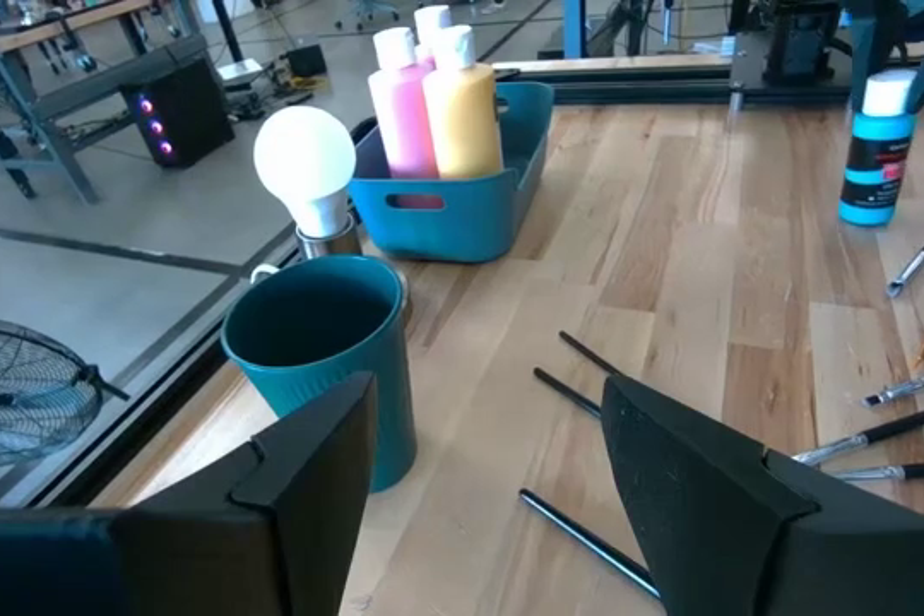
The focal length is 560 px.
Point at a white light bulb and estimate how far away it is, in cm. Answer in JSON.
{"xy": [307, 156], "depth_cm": 31.1}
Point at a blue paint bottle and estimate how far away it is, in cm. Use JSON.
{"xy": [883, 125], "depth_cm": 35.5}
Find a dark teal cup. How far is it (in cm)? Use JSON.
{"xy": [313, 324], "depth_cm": 28.8}
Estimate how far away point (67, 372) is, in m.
1.289
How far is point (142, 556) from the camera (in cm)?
3.6
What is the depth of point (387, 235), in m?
0.440
